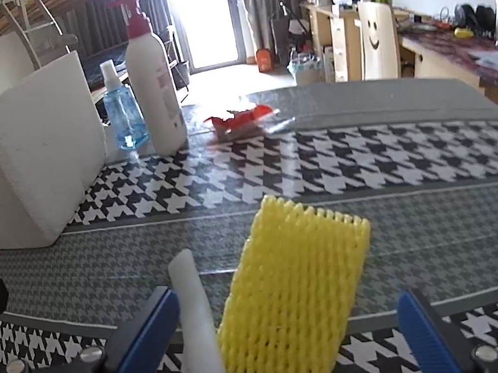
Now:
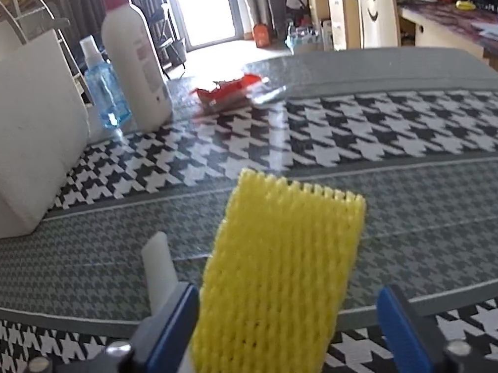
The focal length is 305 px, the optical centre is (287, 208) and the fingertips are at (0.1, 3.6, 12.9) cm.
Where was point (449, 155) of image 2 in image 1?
[444, 183]
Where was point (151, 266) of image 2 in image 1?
[178, 280]
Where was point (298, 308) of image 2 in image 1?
[314, 314]
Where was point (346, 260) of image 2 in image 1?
[354, 274]
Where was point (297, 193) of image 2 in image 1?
[311, 217]
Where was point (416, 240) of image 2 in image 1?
[413, 258]
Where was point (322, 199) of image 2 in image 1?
[333, 222]
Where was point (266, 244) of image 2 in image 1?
[286, 260]
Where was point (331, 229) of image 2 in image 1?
[341, 248]
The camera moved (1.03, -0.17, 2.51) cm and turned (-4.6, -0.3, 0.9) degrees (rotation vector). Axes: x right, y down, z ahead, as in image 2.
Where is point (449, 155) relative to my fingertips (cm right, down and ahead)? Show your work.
In image 1: (444, 183)
Lens distortion: too large to triangulate
Depth by eye: about 20.9 cm
Right of the camera: about 12.5 cm
Down from the camera: about -4.1 cm
Offset = (right, down, depth) - fingertips = (12.5, -4.1, 20.9) - (0.1, 3.6, 12.9) = (12.4, -7.7, 8.0) cm
Between the fingers? no
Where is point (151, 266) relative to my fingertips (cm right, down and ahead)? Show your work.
In image 1: (178, 280)
Lens distortion: too large to triangulate
Depth by eye: about 15.9 cm
Right of the camera: about -7.8 cm
Down from the camera: about 3.3 cm
Offset = (right, down, depth) - fingertips = (-7.8, 3.3, 15.9) - (0.1, 3.6, 12.9) = (-7.9, -0.3, 3.0) cm
Between the fingers? no
